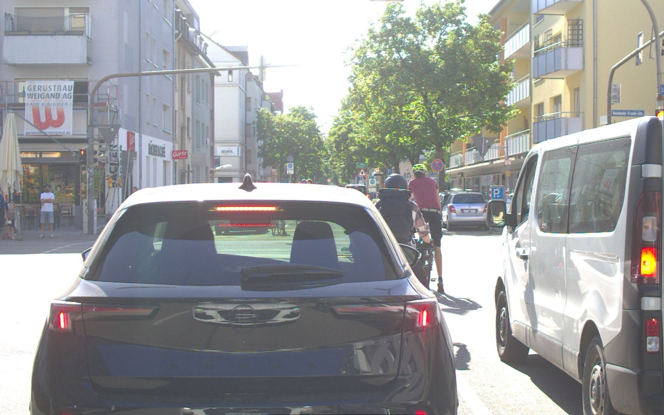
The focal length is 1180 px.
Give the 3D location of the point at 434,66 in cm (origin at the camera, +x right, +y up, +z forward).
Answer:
(470, 610, 5315)

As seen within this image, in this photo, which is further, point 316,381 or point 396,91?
point 396,91

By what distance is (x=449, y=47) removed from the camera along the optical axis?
5727 cm

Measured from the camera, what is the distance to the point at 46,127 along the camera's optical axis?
146 ft

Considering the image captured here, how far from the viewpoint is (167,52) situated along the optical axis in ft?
188

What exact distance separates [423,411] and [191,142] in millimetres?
62869

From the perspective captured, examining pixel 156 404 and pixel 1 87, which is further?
pixel 1 87

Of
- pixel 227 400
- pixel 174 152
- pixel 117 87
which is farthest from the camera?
pixel 174 152

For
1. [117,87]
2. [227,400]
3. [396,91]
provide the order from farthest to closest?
[396,91]
[117,87]
[227,400]

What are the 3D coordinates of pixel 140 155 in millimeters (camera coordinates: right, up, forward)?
(-7360, 1853, 46155)

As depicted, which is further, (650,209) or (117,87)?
(117,87)

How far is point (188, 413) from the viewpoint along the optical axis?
450 cm

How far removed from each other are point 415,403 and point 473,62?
1938 inches

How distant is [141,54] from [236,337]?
4619 cm

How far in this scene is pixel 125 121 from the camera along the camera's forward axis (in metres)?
46.8

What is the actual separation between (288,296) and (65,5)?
4425 centimetres

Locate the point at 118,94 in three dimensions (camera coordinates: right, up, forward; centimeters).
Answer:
(-834, 425, 4684)

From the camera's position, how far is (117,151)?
154ft

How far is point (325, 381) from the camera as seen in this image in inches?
179

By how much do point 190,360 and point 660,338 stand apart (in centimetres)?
280

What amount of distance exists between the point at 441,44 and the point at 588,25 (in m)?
10.9

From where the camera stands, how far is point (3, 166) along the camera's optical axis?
46.9 metres

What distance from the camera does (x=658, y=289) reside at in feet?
20.4
